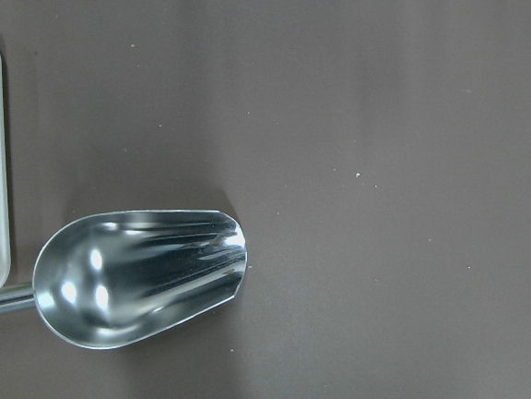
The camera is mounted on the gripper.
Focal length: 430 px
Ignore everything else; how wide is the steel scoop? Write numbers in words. nine centimetres
